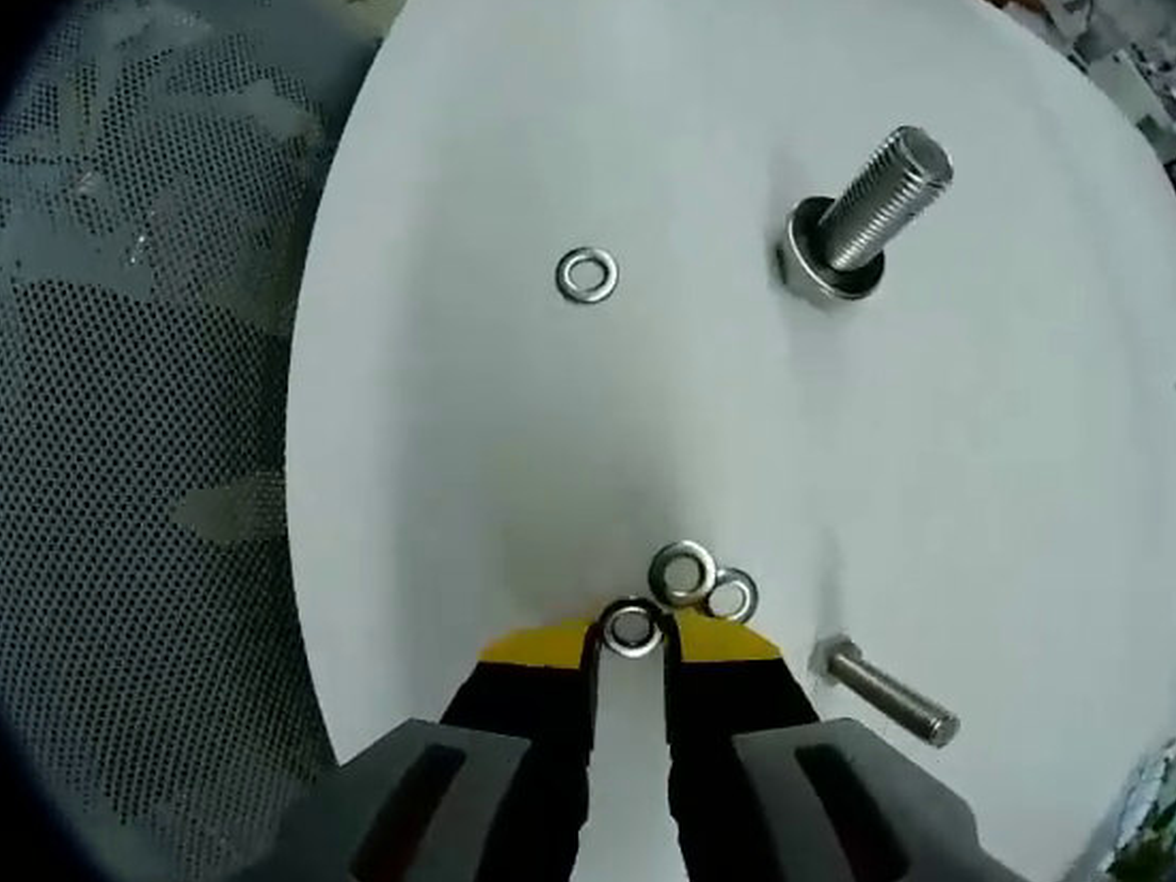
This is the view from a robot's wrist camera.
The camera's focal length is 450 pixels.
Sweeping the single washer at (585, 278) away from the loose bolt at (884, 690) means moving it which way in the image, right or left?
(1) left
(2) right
1
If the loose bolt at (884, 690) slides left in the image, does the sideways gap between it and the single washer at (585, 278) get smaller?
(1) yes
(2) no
1
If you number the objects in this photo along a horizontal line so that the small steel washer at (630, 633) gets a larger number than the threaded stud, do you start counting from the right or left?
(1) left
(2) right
2
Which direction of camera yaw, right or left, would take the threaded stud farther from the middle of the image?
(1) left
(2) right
1
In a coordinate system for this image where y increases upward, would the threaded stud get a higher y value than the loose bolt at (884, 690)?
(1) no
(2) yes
2
